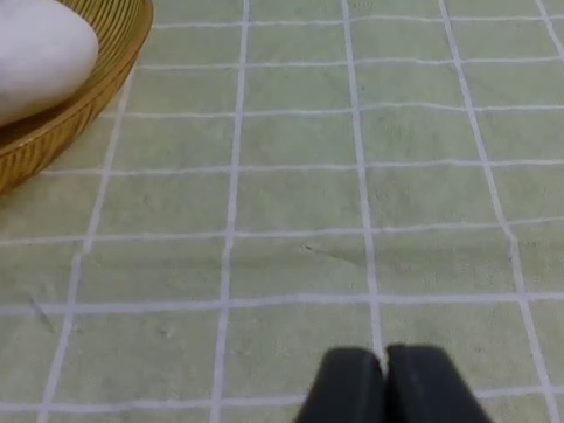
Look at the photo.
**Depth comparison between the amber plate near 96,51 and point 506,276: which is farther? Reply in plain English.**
Between the amber plate near 96,51 and point 506,276, the greater distance from the camera belongs to the amber plate near 96,51.

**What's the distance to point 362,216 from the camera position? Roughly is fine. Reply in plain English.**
In this image, the depth of point 362,216 is roughly 381 millimetres.

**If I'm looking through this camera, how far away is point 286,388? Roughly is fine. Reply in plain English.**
The distance between the lens and point 286,388 is 316 millimetres.

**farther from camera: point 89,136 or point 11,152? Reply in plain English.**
Looking at point 89,136 and point 11,152, the one further back is point 89,136.

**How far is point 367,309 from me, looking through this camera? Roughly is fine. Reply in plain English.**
From the look of it, point 367,309 is 342 millimetres from the camera.

